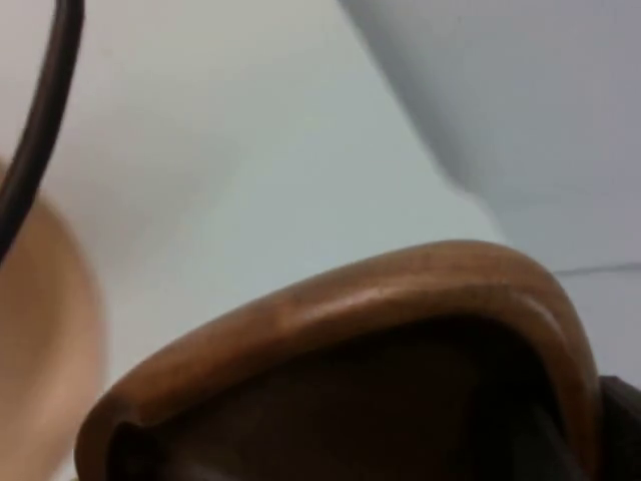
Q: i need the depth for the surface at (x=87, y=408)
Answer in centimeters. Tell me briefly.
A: The surface at (x=87, y=408) has a depth from the camera of 34.6 centimeters.
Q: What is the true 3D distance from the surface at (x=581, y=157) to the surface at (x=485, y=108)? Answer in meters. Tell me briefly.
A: Between the surface at (x=581, y=157) and the surface at (x=485, y=108), the distance is 0.096 meters.
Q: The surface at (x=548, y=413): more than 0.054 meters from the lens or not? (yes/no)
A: yes
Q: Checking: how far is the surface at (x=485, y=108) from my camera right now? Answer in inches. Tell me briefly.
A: Looking through the camera, the surface at (x=485, y=108) is about 22.4 inches away.
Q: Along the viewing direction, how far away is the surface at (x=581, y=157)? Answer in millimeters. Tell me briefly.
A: In camera coordinates, the surface at (x=581, y=157) has a depth of 549 millimeters.
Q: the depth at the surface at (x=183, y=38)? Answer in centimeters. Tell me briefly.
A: The distance from the camera to the surface at (x=183, y=38) is 42.7 centimeters.
